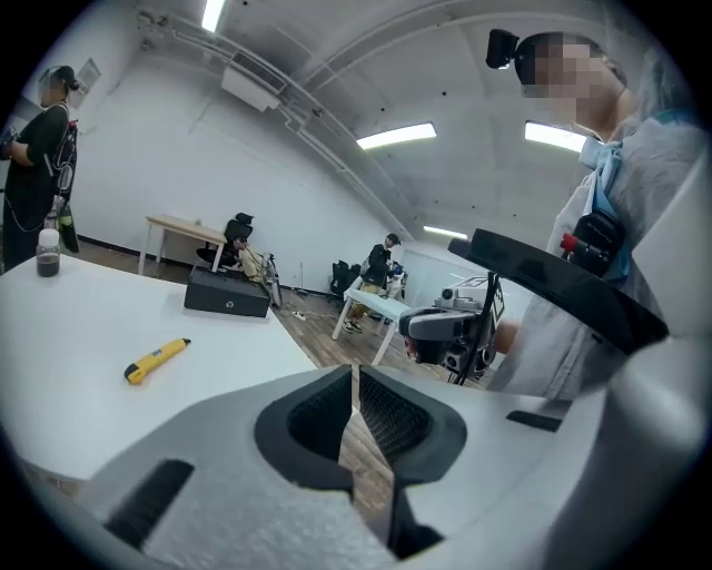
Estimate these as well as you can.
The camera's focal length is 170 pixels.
Prompt: What's the distance from my viewpoint to pixel [359, 183]?
Response: about 3.053 m

Prompt: Could you estimate how far pixel [270, 323] is from the camera?
Response: about 0.494 m

Prompt: Which is closer: pixel [365, 205], pixel [227, 315]?
Response: pixel [227, 315]

